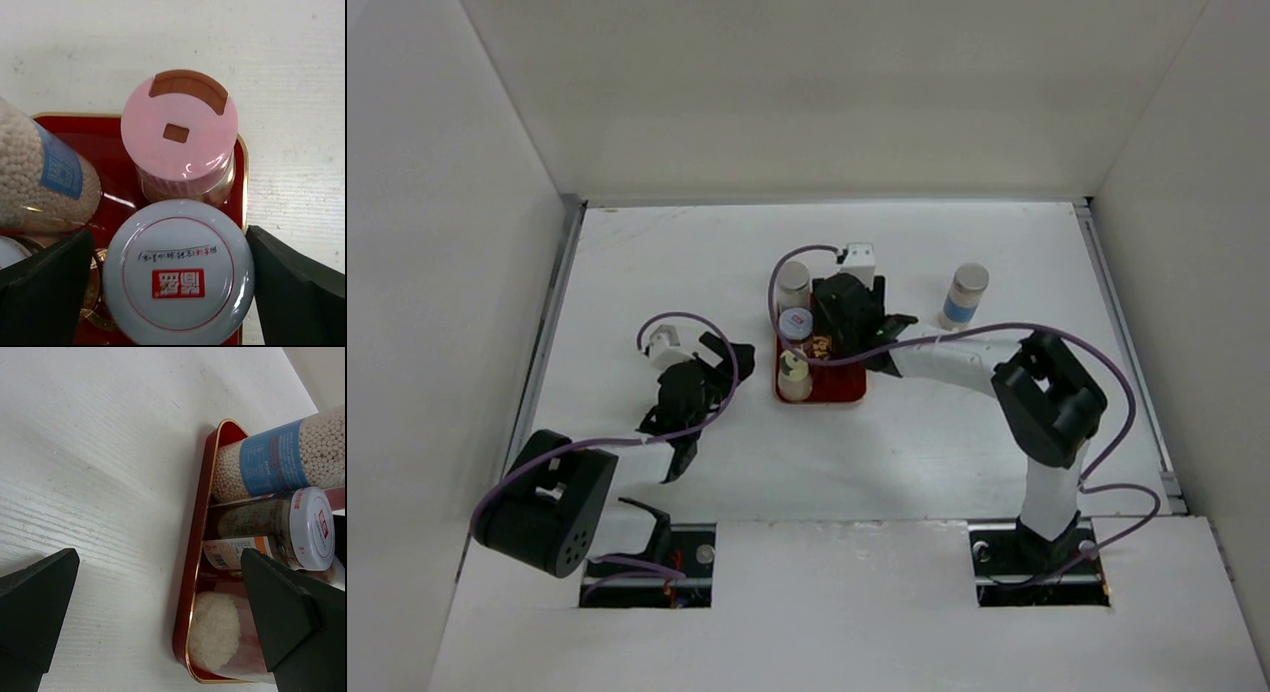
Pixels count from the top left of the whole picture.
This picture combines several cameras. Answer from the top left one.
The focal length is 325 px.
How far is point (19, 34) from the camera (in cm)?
26.2
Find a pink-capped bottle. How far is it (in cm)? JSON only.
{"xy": [178, 129], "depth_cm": 12.5}
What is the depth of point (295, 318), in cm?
8.8
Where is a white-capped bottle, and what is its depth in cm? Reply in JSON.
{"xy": [178, 276], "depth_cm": 12.3}
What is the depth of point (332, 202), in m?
0.227
